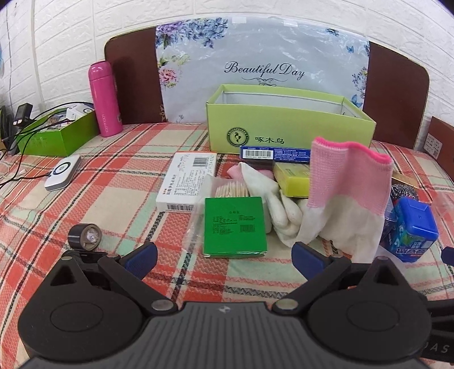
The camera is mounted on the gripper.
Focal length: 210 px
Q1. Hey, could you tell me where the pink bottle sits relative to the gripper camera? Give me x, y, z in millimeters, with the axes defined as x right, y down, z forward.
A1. (-291, -242, 406)

